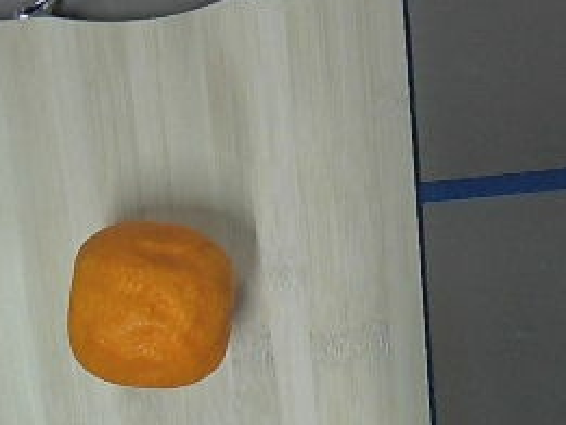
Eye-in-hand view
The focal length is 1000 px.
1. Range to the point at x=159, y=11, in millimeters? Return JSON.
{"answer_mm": 472}
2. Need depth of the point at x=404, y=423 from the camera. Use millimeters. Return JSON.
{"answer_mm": 479}
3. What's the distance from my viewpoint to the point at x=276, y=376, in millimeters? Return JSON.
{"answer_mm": 478}
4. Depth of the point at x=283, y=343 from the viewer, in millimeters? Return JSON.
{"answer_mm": 477}
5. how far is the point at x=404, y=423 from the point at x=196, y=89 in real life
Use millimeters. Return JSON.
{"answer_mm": 186}
